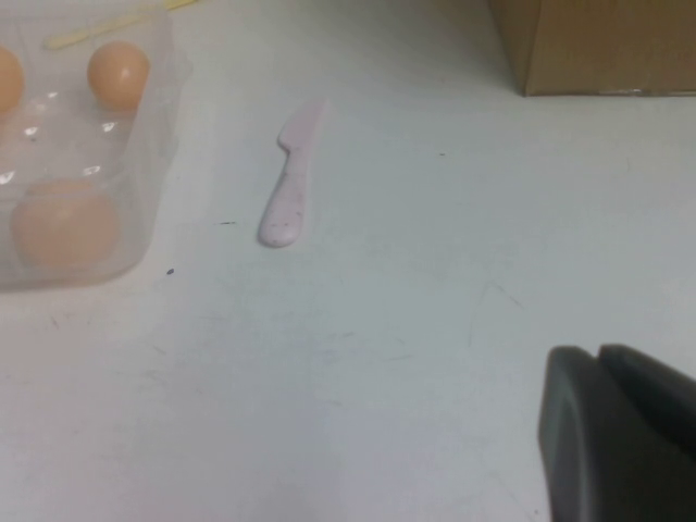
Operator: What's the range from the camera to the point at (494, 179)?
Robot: Estimated at 14.8 inches.
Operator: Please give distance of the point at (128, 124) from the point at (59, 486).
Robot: Somewhere around 9.7 inches.
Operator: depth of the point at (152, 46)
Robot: Depth: 17.5 inches.
